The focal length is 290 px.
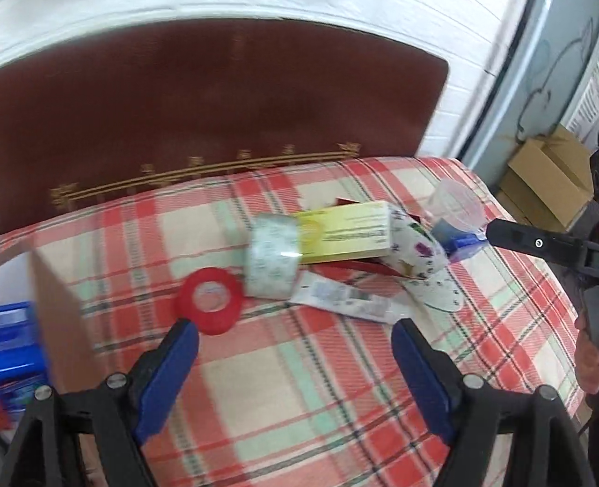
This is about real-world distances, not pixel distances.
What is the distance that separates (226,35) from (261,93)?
0.093 m

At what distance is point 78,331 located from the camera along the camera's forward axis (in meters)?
0.217

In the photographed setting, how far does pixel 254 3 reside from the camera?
24.7 cm

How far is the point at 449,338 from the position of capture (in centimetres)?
30.4

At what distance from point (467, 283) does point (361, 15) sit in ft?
1.346

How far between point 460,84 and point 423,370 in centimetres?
68.3

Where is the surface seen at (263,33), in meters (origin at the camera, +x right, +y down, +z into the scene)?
(-0.040, -0.240, 0.263)

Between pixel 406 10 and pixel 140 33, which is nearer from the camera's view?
pixel 140 33

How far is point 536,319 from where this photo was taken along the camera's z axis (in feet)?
1.140

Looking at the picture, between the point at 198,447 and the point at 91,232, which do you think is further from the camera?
the point at 91,232

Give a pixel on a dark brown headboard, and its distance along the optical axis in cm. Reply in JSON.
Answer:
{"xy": [201, 103], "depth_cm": 30.5}

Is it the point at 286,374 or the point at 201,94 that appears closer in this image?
the point at 286,374

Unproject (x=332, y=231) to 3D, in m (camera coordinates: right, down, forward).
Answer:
(0.038, -0.014, 0.331)

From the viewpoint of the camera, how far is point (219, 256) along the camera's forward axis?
12.70 inches

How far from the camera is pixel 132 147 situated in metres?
0.305

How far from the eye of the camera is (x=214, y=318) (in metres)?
0.265

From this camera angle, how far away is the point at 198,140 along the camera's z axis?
1.122 ft

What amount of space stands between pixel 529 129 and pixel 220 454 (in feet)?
4.371
